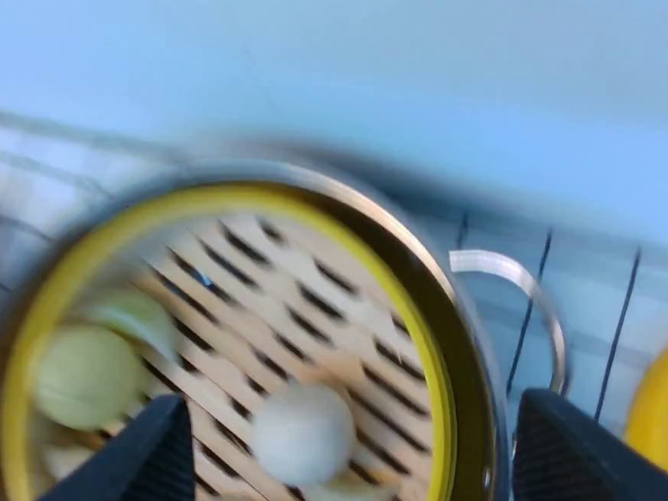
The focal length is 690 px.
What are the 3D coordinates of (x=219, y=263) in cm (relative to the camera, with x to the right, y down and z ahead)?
(-5.7, 0.7, 34.5)

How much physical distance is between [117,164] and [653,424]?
0.360 meters

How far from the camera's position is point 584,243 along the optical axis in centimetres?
40.7

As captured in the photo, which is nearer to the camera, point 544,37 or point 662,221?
point 544,37

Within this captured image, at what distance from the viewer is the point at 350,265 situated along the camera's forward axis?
0.317m

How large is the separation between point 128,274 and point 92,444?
0.086m

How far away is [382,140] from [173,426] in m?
0.275

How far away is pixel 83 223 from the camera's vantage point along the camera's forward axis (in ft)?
1.204

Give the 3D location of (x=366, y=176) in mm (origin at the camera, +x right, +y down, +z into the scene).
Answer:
(20, -44, 413)

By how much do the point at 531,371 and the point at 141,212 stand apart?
0.230 meters

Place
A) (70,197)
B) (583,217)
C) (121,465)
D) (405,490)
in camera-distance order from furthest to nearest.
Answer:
(70,197) → (583,217) → (405,490) → (121,465)

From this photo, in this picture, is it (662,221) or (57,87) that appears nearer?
(662,221)

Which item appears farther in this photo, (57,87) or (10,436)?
(57,87)

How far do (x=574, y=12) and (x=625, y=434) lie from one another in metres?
0.238

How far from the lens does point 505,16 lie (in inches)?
9.44

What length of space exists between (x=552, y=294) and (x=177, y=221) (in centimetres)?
21.6

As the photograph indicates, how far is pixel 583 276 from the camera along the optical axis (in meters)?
0.402

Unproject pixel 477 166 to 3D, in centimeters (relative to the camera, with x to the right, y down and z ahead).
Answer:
(7.4, -4.3, 35.9)

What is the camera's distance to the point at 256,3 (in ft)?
0.897

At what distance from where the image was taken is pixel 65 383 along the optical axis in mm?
338

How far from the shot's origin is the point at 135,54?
34.7 cm

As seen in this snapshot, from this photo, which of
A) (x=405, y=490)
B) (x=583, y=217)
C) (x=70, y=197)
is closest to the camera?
(x=405, y=490)

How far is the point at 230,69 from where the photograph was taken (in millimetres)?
334
